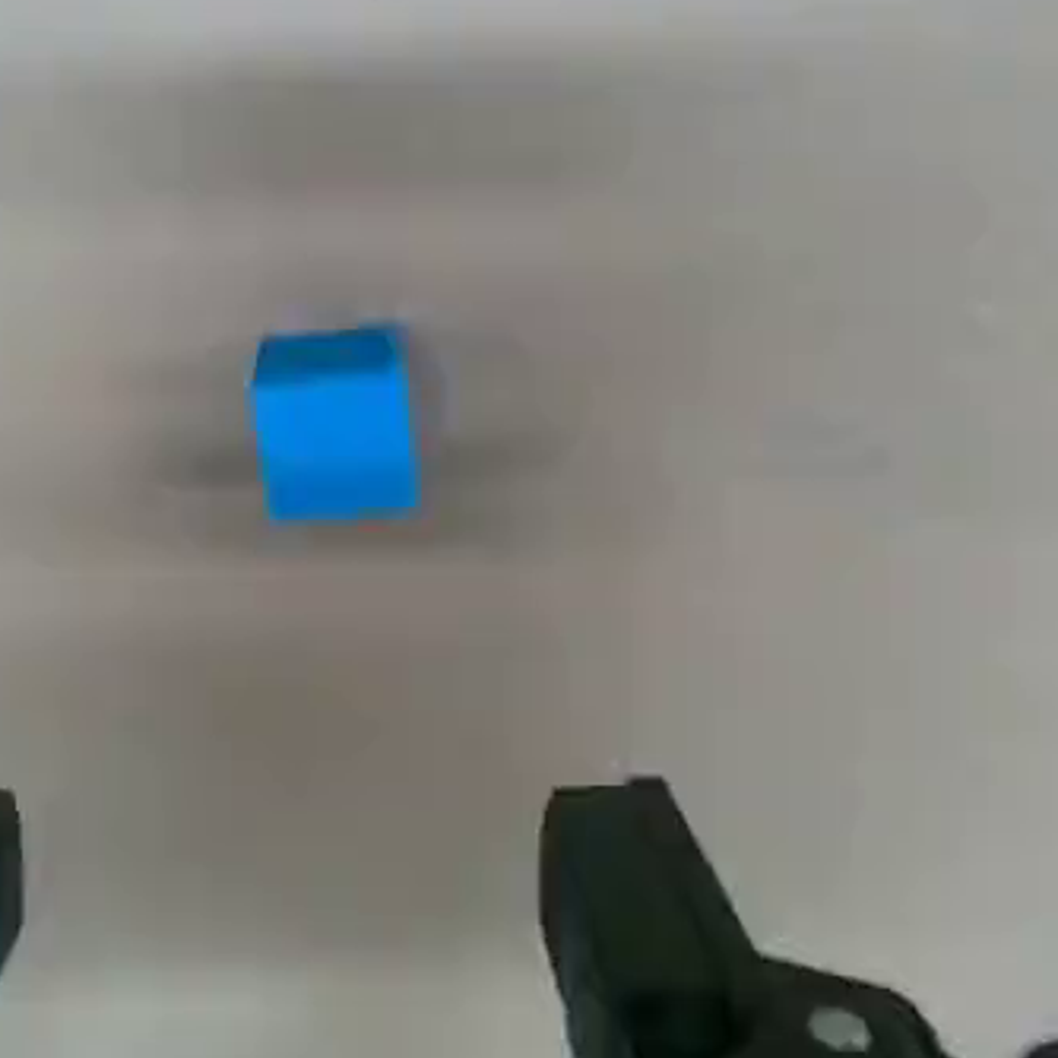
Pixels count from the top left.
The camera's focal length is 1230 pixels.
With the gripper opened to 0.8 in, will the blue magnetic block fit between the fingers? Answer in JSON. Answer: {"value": false}
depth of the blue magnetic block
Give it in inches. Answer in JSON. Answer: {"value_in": 11.1}
